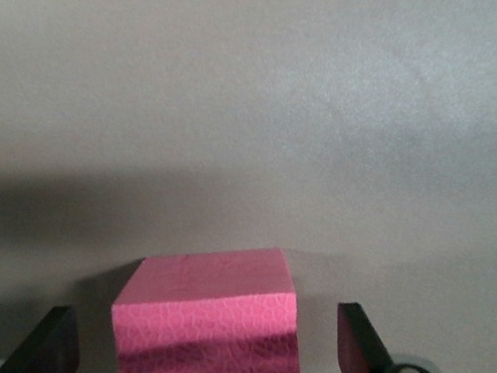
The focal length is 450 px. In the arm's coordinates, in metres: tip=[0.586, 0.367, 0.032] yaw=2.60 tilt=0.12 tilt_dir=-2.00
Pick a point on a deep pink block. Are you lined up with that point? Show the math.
Deep pink block: pixel (208, 336)
Going straight down, the gripper lands at: (209, 310)
Error right in the image ≈ 0.002 m
Error up in the image ≈ 0.001 m
Image right, in the arm's axes = (cos(yaw), sin(yaw)) = (cos(2.60), sin(2.60)) = (-0.857, 0.516)
Image up, in the arm's axes = (-sin(yaw), cos(yaw)) = (-0.516, -0.857)
Move = error right × image right + error up × image up = 0.002 × (-0.857, 0.516) + 0.001 × (-0.516, -0.857) = (-0.002, 0.000) m
Goal = tip + move = (0.586, 0.367) + (-0.002, 0.000) = (0.584, 0.367) m
Length of the move = √((-0.002)² + 0.000²) = 0.002 m
Lined up (within 0.02 m)? 0.002 < 0.02, so yes
